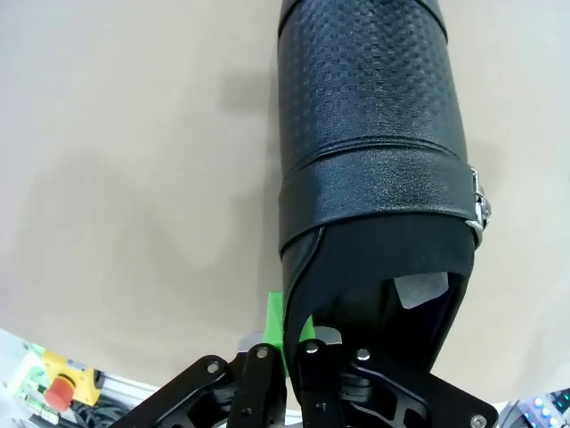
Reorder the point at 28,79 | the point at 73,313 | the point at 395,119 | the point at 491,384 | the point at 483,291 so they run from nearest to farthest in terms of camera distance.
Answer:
the point at 395,119 → the point at 28,79 → the point at 73,313 → the point at 483,291 → the point at 491,384

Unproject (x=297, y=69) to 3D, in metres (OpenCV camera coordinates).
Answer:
(0.004, -0.055, 0.110)

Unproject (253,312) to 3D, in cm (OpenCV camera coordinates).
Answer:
(-2.2, 6.1, 20.3)

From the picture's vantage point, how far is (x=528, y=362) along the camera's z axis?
0.262 metres

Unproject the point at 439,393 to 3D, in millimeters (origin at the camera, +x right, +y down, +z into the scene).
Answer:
(43, 49, 75)

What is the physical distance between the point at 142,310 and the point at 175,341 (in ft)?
0.106

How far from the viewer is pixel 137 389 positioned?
39.9 centimetres

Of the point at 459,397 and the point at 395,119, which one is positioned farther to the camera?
the point at 395,119

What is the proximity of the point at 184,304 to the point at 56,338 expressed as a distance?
0.129 meters

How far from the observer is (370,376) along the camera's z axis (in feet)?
0.289

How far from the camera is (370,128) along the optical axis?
0.314 feet

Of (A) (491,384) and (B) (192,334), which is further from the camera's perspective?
(A) (491,384)

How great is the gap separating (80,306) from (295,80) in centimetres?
20.6

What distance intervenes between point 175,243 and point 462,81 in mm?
198

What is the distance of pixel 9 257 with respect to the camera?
17.6cm

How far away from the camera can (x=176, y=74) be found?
0.151 metres

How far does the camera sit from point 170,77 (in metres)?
0.151

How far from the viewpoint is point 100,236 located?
0.177m

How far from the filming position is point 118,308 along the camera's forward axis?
0.196m

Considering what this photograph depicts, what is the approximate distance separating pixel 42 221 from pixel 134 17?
5.53 inches

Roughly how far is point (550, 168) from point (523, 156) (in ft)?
0.120

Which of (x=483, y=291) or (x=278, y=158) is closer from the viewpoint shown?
(x=278, y=158)

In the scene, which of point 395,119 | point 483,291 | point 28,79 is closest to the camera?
point 395,119
